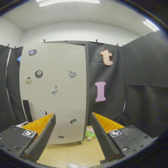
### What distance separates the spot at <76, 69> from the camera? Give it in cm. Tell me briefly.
The depth of the spot at <76, 69> is 39.1 cm.

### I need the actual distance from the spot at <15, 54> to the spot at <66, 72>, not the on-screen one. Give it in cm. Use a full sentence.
In the real scene, the spot at <15, 54> and the spot at <66, 72> are separated by 105.4 cm, point to point.

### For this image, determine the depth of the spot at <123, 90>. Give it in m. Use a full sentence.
From the viewpoint of this photo, the spot at <123, 90> is 0.992 m away.

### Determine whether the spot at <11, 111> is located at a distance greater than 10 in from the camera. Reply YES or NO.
YES.

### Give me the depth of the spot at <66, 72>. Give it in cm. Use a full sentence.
From where the picture was taken, the spot at <66, 72> is about 36.8 cm away.

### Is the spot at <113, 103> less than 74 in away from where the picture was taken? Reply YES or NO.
YES.

